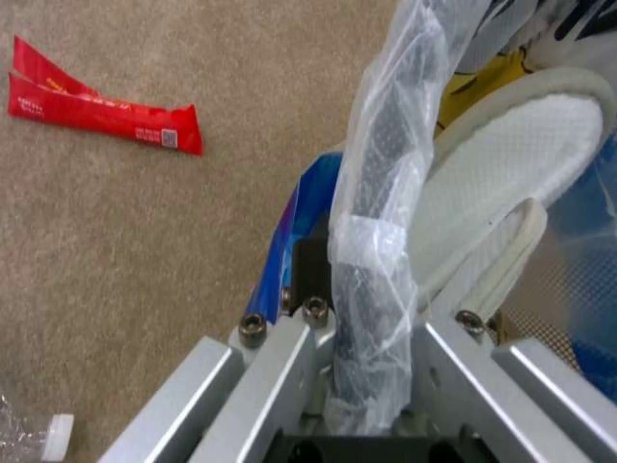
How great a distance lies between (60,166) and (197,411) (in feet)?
1.44

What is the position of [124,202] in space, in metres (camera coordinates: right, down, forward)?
(-0.233, -0.030, 0.394)

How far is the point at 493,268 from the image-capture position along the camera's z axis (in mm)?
137

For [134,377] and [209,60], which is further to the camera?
[209,60]

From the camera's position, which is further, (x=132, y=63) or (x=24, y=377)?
(x=132, y=63)

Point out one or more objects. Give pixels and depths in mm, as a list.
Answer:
- white slipper [508, 166]: 151 mm
- long red wrapper [96, 112]: 389 mm

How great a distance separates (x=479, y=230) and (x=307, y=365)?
10.7 centimetres

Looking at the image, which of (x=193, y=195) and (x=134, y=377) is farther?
(x=193, y=195)

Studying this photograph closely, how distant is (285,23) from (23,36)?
0.38 metres

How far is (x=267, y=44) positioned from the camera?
522mm

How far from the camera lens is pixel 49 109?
38.2 centimetres

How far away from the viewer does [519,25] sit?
0.14 m

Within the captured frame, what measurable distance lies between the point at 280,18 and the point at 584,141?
500mm

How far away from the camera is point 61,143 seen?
39.7cm

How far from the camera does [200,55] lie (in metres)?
0.48

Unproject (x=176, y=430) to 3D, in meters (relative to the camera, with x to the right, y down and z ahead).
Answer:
(-0.026, 0.029, 0.062)

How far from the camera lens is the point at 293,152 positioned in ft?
1.55

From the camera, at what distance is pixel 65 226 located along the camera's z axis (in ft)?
1.22
